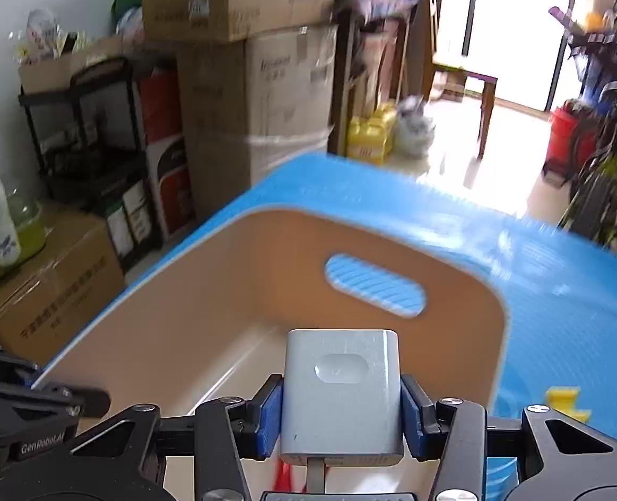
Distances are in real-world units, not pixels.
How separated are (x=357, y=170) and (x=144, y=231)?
0.769 meters

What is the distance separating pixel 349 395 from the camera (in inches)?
4.53

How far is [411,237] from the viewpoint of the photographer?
473 mm

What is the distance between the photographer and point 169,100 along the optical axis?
0.994 metres

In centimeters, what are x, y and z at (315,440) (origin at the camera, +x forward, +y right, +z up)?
(10.6, 0.1, -5.5)

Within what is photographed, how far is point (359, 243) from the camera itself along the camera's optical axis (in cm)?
28.4

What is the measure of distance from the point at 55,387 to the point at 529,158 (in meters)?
2.256

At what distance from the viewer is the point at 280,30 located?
0.865 metres

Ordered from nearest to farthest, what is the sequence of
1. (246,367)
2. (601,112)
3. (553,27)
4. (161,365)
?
(161,365) → (246,367) → (601,112) → (553,27)

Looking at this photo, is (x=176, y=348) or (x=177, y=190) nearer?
(x=176, y=348)

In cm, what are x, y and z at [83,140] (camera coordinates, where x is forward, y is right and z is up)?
(81.7, -53.9, 27.5)

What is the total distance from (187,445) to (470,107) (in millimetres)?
2561

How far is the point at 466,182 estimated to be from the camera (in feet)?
5.248

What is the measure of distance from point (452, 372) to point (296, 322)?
0.459 ft

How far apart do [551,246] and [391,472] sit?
1.286 feet

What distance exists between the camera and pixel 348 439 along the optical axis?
0.106 m

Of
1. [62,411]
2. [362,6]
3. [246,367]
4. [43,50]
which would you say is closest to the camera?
[62,411]

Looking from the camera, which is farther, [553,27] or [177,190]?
[553,27]

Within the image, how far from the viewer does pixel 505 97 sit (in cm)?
265.6

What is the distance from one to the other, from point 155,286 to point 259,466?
144 mm

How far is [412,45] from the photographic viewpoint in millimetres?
1711

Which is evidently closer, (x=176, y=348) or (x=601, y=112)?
(x=176, y=348)

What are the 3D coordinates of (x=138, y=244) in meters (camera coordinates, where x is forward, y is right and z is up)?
(1.120, -0.513, 0.027)
